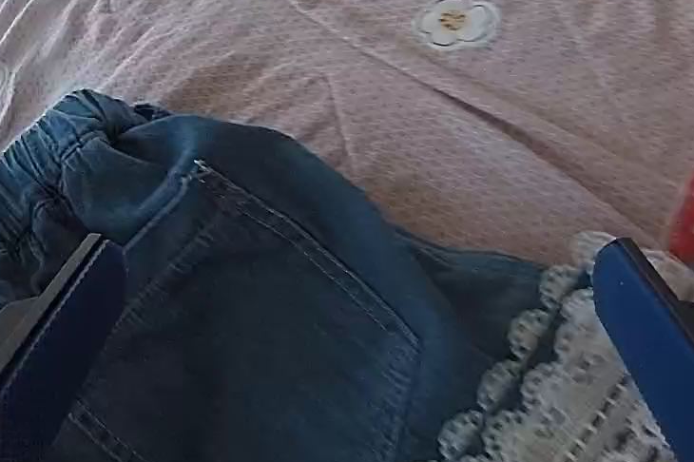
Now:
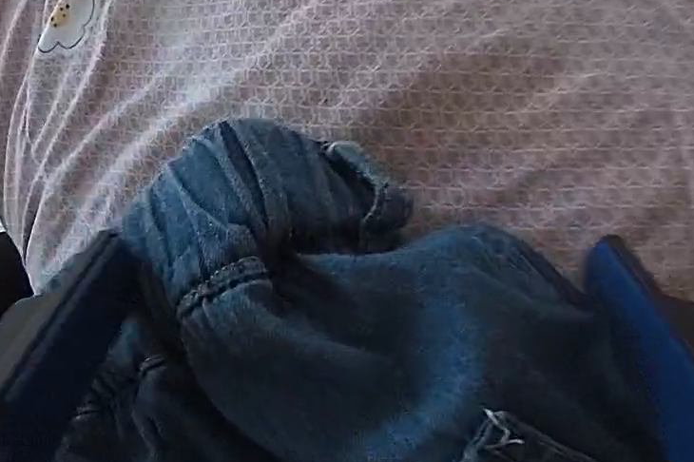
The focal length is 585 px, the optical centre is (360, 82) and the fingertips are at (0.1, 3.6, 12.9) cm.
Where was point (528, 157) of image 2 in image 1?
[248, 112]
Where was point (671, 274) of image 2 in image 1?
[330, 154]
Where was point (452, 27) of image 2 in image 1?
[206, 54]
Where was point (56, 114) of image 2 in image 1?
out of view
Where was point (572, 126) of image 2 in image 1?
[271, 92]
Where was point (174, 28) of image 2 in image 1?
[56, 82]
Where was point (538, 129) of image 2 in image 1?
[253, 97]
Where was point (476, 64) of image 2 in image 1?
[220, 70]
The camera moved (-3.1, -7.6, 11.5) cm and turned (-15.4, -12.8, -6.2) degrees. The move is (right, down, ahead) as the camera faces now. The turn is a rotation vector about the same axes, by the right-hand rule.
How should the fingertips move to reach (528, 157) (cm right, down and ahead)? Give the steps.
Same point in image 1: (248, 112)
Lens distortion: small
Without the rotation = (248, 112) rotated by (15.4, 12.8, 6.2) degrees = (386, -52)
Parallax in y = -52 - 157 = -209 px
Pixels from centre = -52 - 82 = -134 px
Depth = (focal length × move down - pixels from centre × move ahead) / parallax = (585 × (-7.6) - (-134) × 11.5) / (-209) = (-4446 - (-1541)) / (-209) = -2905 / (-209) = 13.9 cm
Right of the camera = (x - centre x) × depth / focal length = (528 - 360) × 13.9 / 585 = 4.0 cm
Down from the camera = (y - centre y) × depth / focal length = (157 - 82) × 13.9 / 585 = 1.8 cm
Offset = (right, down, depth) - fingertips = (4.0, 1.8, 13.9) - (0.1, 3.6, 12.9) = (3.9, -1.8, 1.0) cm
If I closed now, would that point be between the fingertips? maybe
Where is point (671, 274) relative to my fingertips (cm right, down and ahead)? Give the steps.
Same point in image 1: (330, 154)
Lens distortion: too large to triangulate
Estimated depth ≈ 11.5 cm
Right of the camera ≈ 7.1 cm
Down from the camera ≈ 4.4 cm
Offset = (right, down, depth) - fingertips = (7.1, 4.4, 11.5) - (0.1, 3.6, 12.9) = (7.0, 0.8, -1.4) cm
If I closed now, would that point be between the fingertips? no
